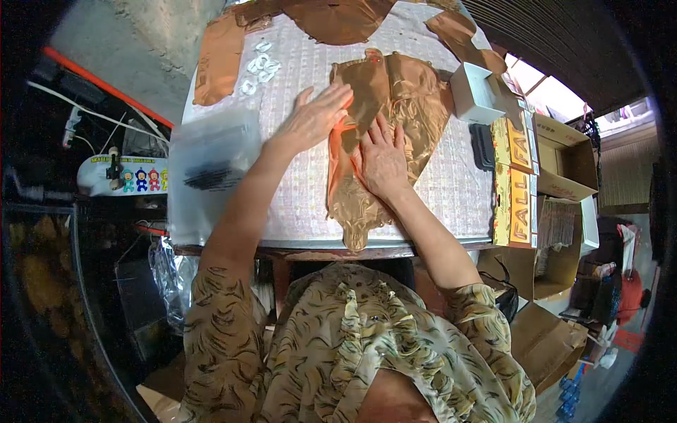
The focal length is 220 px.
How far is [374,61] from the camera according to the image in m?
0.41

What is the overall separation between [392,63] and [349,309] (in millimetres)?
510

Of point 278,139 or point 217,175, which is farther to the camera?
point 217,175

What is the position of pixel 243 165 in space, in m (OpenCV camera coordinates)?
(-0.174, -0.087, 0.387)

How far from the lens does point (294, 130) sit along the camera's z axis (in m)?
0.35

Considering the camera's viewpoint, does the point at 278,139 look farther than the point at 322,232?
No

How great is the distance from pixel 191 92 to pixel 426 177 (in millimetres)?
589

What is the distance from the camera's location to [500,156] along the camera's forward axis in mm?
378

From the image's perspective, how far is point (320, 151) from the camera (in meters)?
0.41

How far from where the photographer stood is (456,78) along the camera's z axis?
1.218ft

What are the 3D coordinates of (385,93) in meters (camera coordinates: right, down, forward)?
(0.111, -0.250, 0.407)

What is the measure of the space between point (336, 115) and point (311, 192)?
15.3 centimetres

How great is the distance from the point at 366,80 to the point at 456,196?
0.31 meters

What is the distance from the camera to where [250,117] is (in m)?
0.40

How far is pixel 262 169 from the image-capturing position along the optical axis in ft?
1.08

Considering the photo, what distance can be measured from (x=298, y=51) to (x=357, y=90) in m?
0.18

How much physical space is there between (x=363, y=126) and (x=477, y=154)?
257mm

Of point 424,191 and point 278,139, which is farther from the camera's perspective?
point 424,191

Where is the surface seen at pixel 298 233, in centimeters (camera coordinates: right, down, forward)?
(-6.5, 4.1, 39.2)

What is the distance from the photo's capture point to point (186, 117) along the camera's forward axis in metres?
0.40

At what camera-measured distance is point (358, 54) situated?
0.41 m
